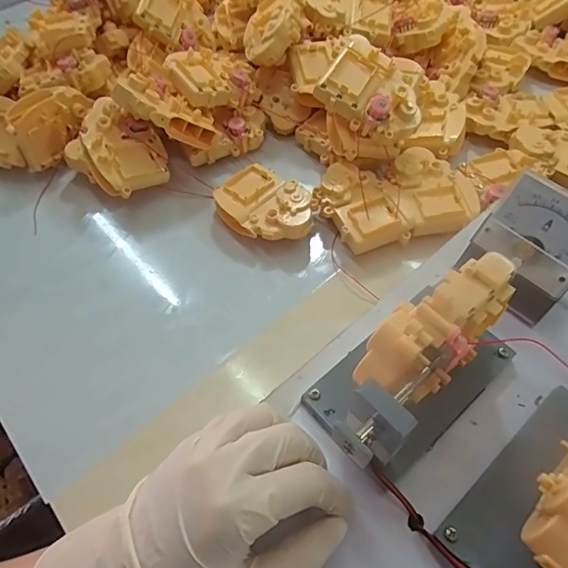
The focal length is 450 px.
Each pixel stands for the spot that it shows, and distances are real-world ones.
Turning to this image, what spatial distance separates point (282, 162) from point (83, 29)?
26.2 cm

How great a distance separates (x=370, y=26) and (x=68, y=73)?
0.330m

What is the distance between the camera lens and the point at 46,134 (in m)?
0.460

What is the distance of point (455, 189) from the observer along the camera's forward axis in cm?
42.4

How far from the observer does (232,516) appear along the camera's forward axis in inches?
7.55

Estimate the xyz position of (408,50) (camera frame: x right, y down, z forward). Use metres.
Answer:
(0.147, -0.277, 0.529)

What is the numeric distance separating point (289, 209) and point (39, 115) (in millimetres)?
270

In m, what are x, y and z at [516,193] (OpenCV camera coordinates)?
(0.147, -0.057, 0.281)

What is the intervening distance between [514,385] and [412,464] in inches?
3.33

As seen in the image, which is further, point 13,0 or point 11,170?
point 13,0

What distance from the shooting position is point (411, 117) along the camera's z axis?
1.343 ft

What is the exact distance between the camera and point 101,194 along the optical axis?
48.2cm

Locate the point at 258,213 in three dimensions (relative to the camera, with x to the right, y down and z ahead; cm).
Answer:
(-2.4, -6.6, 42.0)

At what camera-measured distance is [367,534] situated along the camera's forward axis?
233mm

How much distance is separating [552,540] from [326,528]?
9.7 cm

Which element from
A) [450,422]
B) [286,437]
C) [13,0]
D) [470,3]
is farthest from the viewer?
[13,0]

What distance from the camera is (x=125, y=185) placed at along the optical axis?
43.1cm

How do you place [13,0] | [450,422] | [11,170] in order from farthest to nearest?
[13,0] > [11,170] > [450,422]

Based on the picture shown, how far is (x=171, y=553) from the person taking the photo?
0.202 m

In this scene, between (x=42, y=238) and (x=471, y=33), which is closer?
(x=42, y=238)

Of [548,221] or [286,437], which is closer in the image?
[286,437]

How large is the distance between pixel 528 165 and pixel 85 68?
472 mm

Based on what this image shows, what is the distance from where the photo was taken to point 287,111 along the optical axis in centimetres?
50.0
